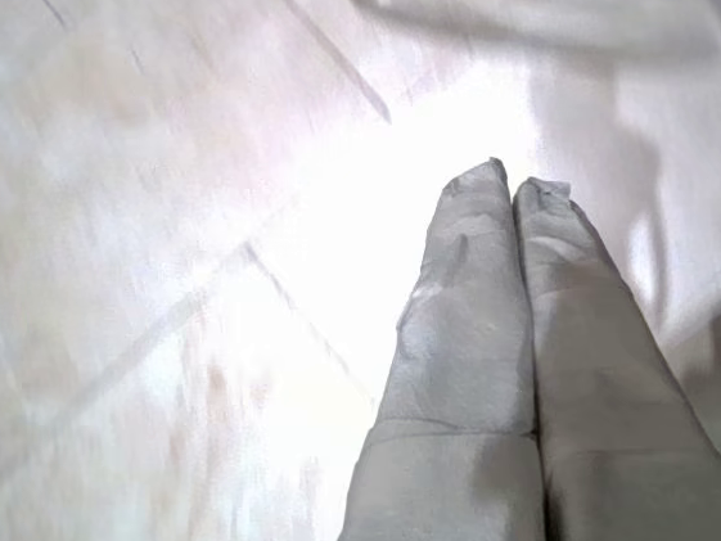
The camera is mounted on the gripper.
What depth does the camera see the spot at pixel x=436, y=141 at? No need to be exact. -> 841 mm.
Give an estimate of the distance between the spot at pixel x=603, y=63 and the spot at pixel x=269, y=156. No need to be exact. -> 357 mm.
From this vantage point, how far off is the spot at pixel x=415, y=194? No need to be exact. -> 833 mm.
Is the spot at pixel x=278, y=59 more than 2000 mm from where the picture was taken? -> No.
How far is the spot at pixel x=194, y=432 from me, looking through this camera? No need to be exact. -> 891 mm.
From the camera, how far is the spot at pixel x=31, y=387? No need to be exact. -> 943 mm.
